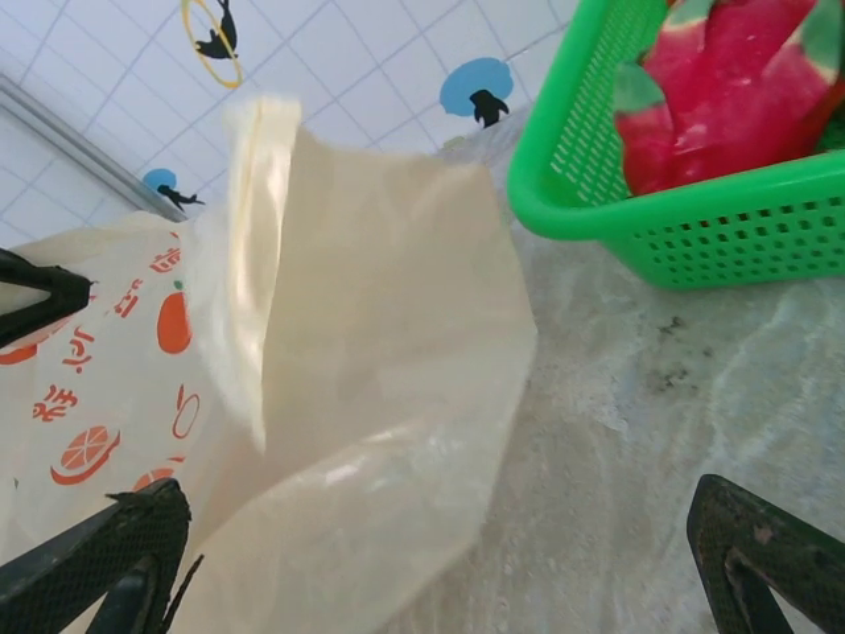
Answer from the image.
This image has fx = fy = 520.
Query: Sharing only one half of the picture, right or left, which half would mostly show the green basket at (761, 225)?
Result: right
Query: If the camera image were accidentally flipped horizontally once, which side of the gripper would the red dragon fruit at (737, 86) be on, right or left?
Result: left
